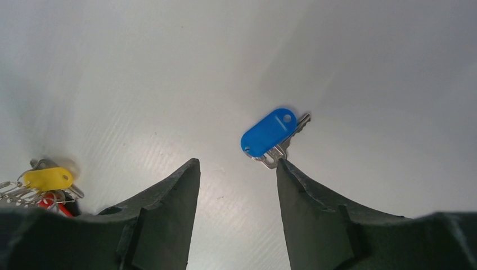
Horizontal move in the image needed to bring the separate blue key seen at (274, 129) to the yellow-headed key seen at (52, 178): left.
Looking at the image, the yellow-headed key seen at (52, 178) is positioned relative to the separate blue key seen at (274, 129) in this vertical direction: down.
